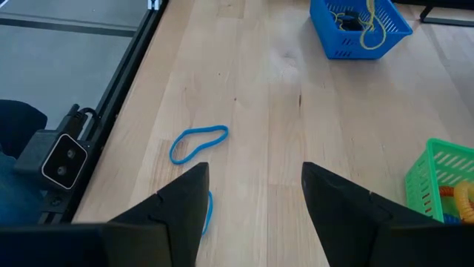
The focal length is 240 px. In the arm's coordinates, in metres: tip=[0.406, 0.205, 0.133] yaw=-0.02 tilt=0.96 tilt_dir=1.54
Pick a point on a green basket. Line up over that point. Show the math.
Green basket: at (443, 167)
Where the gripper would land: (243, 237)
Offset right in the picture ≈ 0.208 m
Offset up in the picture ≈ 0.065 m
Picture right, in the arm's axes = (cos(yaw), sin(yaw)) = (cos(-0.02), sin(-0.02)) = (1.000, -0.020)
Picture up, in the arm's axes = (-sin(yaw), cos(yaw)) = (0.020, 1.000)
Move = offset right × picture right + offset up × picture up = 0.208 × (1.000, -0.020) + 0.065 × (0.020, 1.000) = (0.209, 0.061) m
Target = tip + move = (0.406, 0.205) + (0.209, 0.061) = (0.615, 0.266) m
Distance to move = √(0.209² + 0.061²) = 0.218 m
Lined up to begin with (within 0.02 m)? 0.218 ≥ 0.02, so no
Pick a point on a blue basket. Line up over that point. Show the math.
Blue basket: at (341, 41)
Where the gripper would land: (243, 237)
Offset right in the picture ≈ 0.141 m
Offset up in the picture ≈ 0.255 m
Picture right, in the arm's axes = (cos(yaw), sin(yaw)) = (cos(-0.02), sin(-0.02)) = (1.000, -0.020)
Picture up, in the arm's axes = (-sin(yaw), cos(yaw)) = (0.020, 1.000)
Move = offset right × picture right + offset up × picture up = 0.141 × (1.000, -0.020) + 0.255 × (0.020, 1.000) = (0.146, 0.252) m
Target = tip + move = (0.406, 0.205) + (0.146, 0.252) = (0.552, 0.457) m
Distance to move = √(0.146² + 0.252²) = 0.291 m
Lined up to begin with (within 0.02 m)? 0.291 ≥ 0.02, so no
